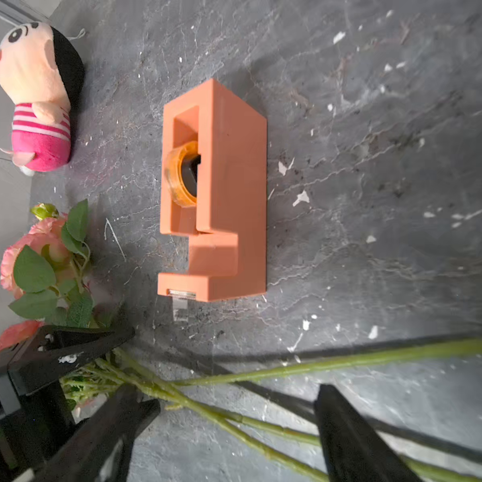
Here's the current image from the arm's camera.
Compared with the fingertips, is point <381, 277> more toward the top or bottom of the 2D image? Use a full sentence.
Point <381, 277> is nearer the top of the 2D image than the fingertips.
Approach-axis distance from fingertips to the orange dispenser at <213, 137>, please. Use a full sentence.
Measured along the approach axis, the fingertips are short of the orange dispenser at <213, 137> by 8.9 centimetres.
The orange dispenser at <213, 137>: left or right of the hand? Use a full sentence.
Relative to the end effector, the orange dispenser at <213, 137> falls on the left.
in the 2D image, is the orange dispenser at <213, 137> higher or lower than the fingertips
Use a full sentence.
The orange dispenser at <213, 137> is higher in the 2D image.
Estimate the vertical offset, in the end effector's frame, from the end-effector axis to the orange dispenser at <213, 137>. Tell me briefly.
Shift 7.0 centimetres up.
